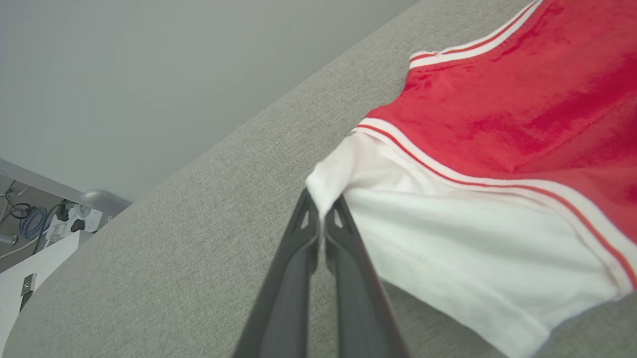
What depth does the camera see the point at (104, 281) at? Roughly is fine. About 0.22 meters from the camera.
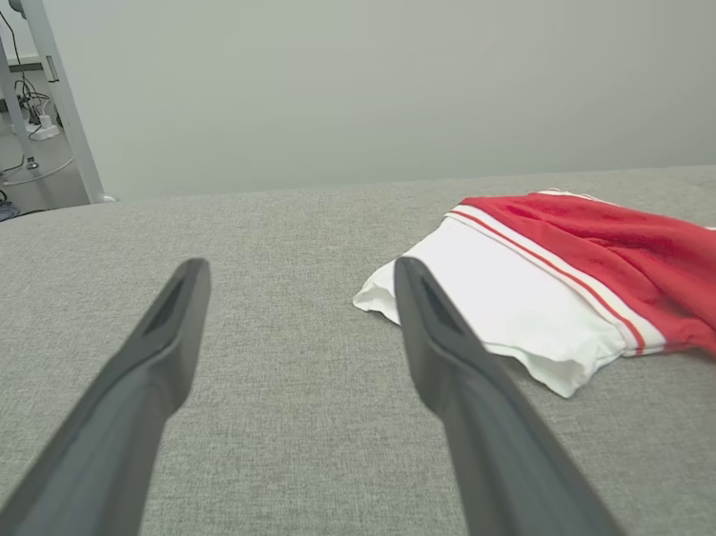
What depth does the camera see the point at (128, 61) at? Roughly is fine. About 0.56 meters from the camera.
